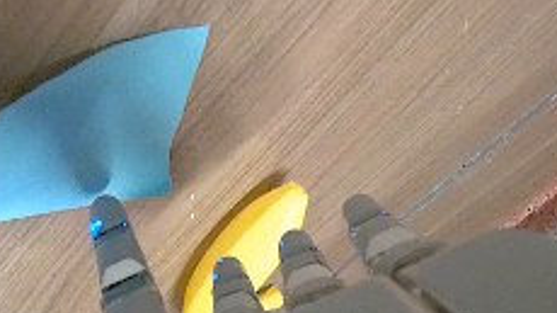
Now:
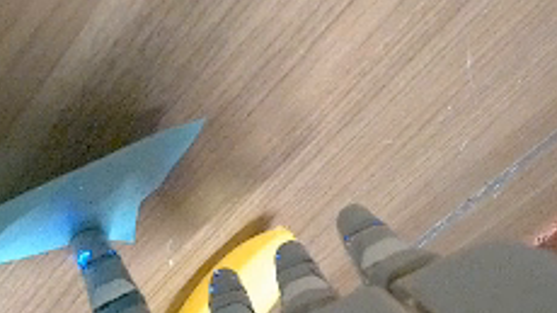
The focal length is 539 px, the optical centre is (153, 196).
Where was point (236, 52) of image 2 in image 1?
[260, 12]
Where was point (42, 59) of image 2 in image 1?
[98, 14]
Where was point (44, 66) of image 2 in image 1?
[100, 20]
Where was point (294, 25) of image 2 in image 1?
out of view
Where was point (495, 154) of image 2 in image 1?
[488, 119]
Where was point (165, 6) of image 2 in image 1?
out of view
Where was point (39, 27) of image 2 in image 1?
out of view
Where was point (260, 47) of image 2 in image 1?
[281, 8]
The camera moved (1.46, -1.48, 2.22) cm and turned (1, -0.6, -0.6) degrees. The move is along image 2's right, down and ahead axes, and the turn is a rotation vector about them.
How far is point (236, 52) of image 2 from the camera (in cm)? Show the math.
Match in image 1: (260, 12)
Lens distortion: small, but non-square pixels can throw off triangulation
Estimated depth ≈ 17.1 cm
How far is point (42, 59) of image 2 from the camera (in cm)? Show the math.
Match in image 1: (98, 14)
Lens distortion: small, but non-square pixels can throw off triangulation
Estimated depth ≈ 14.0 cm
